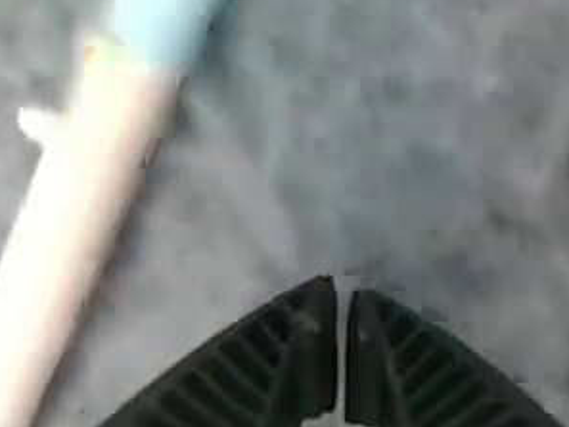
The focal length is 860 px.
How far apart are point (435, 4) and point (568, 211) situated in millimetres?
35

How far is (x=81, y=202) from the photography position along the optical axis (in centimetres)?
13.1

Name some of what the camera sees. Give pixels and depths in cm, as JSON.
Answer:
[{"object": "pen", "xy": [144, 54], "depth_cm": 12.4}]

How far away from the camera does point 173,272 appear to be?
13.8 centimetres

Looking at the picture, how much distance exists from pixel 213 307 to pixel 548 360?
52 millimetres

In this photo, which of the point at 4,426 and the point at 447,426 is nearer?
the point at 447,426

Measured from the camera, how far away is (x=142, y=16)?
4.81 inches

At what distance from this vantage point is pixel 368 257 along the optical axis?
0.129 meters

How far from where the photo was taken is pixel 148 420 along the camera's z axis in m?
0.104

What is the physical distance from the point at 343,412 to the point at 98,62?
6.0cm

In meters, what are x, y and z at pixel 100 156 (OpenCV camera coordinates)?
(-0.026, -0.008, 0.128)

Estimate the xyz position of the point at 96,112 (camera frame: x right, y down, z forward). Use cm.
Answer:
(-2.6, -1.4, 12.6)

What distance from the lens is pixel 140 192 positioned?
13.7 centimetres

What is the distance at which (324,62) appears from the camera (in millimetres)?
123

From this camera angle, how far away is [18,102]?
0.454 feet

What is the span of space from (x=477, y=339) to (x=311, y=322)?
0.088 ft
